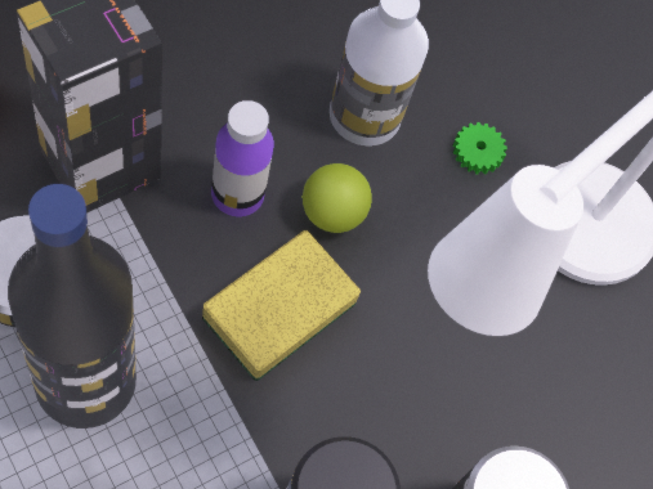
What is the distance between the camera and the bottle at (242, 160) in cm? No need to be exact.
~91 cm.
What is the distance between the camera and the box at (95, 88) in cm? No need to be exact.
~82 cm.
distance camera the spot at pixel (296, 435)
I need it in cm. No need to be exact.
~93 cm.
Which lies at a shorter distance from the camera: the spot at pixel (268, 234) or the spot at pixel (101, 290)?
The spot at pixel (101, 290).
